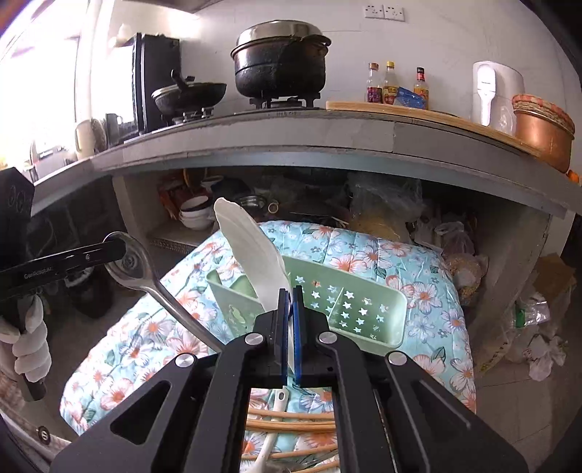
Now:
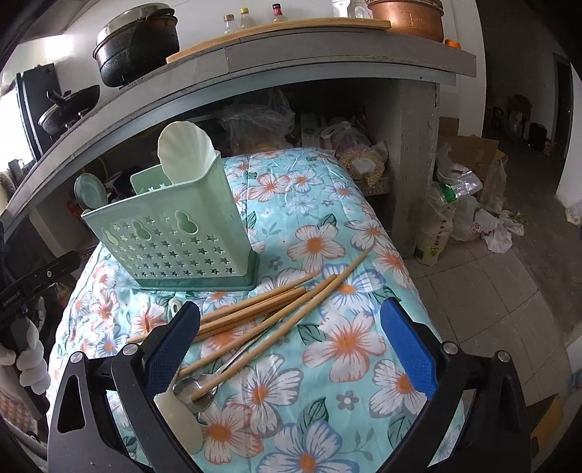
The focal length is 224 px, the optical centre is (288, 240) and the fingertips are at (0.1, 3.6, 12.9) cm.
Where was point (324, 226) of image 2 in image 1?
[436, 360]
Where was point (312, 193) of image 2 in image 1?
[431, 317]
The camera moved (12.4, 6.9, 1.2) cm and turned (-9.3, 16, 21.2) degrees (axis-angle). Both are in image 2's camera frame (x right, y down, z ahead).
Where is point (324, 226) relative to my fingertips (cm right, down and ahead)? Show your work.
Match in image 1: (436, 360)
Lens distortion: too large to triangulate
Estimated depth ≈ 28.5 cm
Right of the camera = (x - centre x) · depth / focal length = (324 - 288) · 28.5 / 224 = 4.6 cm
Down from the camera = (y - centre y) · depth / focal length = (226 - 240) · 28.5 / 224 = -1.8 cm
Offset = (right, down, depth) - fingertips = (4.6, -1.8, 28.5) - (0.1, 3.6, 12.9) = (4.5, -5.4, 15.6) cm
Would the fingertips close on that exact spot? no
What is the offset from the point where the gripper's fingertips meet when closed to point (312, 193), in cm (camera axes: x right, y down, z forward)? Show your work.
Match in image 1: (431, 317)
Lens distortion: too large to triangulate
Estimated depth ≈ 34.7 cm
Right of the camera = (x - centre x) · depth / focal length = (312 - 288) · 34.7 / 224 = 3.7 cm
Down from the camera = (y - centre y) · depth / focal length = (193 - 240) · 34.7 / 224 = -7.3 cm
Offset = (right, down, depth) - fingertips = (3.7, -7.3, 34.7) - (0.1, 3.6, 12.9) = (3.6, -10.9, 21.8) cm
Would the fingertips close on that exact spot? no
